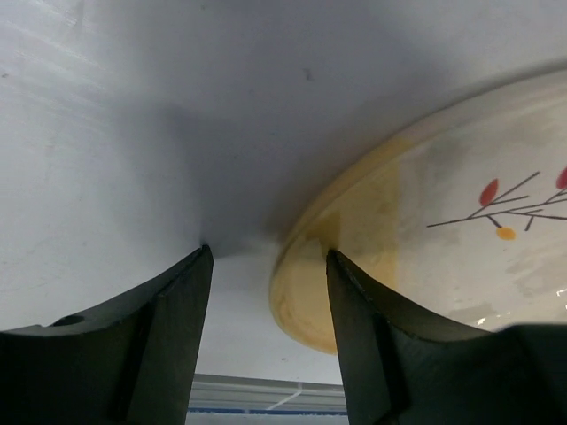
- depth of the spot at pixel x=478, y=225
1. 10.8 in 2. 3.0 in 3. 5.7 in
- 3. 5.7 in
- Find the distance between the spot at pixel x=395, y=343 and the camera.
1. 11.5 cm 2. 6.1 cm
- 2. 6.1 cm
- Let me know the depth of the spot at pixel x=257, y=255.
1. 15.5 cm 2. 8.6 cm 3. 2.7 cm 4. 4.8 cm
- 1. 15.5 cm
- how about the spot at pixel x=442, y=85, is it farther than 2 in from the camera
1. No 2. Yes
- 2. Yes
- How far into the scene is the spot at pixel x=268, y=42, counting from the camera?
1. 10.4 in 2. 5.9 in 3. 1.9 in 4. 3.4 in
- 4. 3.4 in
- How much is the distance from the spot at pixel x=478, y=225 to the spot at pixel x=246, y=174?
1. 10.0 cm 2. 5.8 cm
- 1. 10.0 cm
